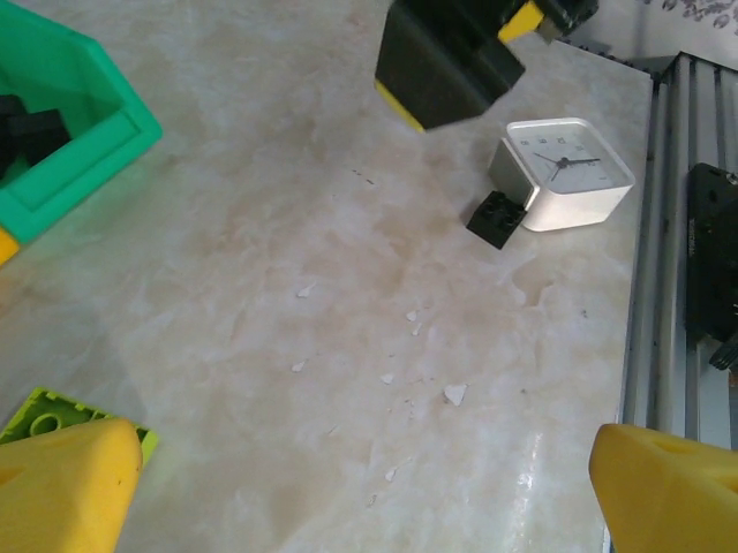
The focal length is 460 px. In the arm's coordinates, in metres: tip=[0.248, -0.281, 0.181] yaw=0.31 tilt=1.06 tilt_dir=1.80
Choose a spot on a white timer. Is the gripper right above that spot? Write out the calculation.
White timer: pixel (564, 172)
Where the gripper would land: (316, 530)
Error right in the image: about 0.173 m
Error up in the image: about 0.246 m
Image right, in the arm's axes = (cos(yaw), sin(yaw)) = (cos(0.31), sin(0.31)) = (0.952, 0.305)
Image up, in the arm's axes = (-sin(yaw), cos(yaw)) = (-0.305, 0.952)
Move = error right * image right + error up * image up = 0.173 * (0.952, 0.305) + 0.246 * (-0.305, 0.952) = (0.090, 0.287) m
Goal = tip + move = (0.248, -0.281) + (0.090, 0.287) = (0.338, 0.006) m
Distance to move = sqrt(0.090^2 + 0.287^2) = 0.301 m
Lined up (within 0.02 m)? 0.301 >= 0.02, so no
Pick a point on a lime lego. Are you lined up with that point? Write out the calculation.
Lime lego: pixel (39, 418)
Where the gripper would land: (316, 530)
Error right in the image: about -0.140 m
Error up in the image: about 0.043 m
Image right, in the arm's axes = (cos(yaw), sin(yaw)) = (cos(0.31), sin(0.31)) = (0.952, 0.305)
Image up, in the arm's axes = (-sin(yaw), cos(yaw)) = (-0.305, 0.952)
Move = error right * image right + error up * image up = -0.140 * (0.952, 0.305) + 0.043 * (-0.305, 0.952) = (-0.146, -0.002) m
Goal = tip + move = (0.248, -0.281) + (-0.146, -0.002) = (0.102, -0.283) m
Distance to move = sqrt((-0.146)^2 + (-0.002)^2) = 0.146 m
Lined up (within 0.02 m)? 0.146 >= 0.02, so no
